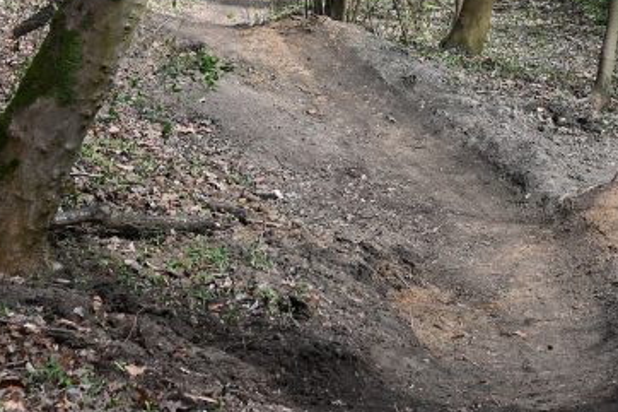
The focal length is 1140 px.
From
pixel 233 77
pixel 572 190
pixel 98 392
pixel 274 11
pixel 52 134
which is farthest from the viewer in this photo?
pixel 274 11

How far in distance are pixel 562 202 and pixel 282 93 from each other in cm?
360

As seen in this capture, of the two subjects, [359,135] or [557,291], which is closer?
[557,291]

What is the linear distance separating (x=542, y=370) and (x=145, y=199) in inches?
120

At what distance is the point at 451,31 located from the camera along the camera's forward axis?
15.7 metres

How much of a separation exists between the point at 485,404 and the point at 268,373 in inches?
45.3

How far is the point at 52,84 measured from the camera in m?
5.75

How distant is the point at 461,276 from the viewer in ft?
27.6

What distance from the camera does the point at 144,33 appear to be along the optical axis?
40.3ft

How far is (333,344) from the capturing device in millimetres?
6200

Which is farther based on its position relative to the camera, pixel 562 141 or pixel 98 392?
pixel 562 141

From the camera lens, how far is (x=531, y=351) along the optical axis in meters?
7.06

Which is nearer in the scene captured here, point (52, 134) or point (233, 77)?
point (52, 134)

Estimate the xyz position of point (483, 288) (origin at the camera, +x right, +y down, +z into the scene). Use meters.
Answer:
(1.26, 0.59, 8.21)

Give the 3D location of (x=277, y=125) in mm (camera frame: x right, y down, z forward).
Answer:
(-304, -779, 11010)

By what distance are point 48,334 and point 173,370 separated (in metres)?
0.58

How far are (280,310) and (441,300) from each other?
5.77 ft

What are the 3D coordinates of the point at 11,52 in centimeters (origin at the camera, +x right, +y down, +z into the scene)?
(-280, -145, 1077)

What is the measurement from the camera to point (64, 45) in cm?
571

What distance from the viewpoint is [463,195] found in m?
10.3

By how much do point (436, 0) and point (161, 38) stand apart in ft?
21.7

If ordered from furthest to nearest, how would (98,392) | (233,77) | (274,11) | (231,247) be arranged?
(274,11), (233,77), (231,247), (98,392)

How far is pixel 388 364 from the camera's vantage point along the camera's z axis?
631 cm
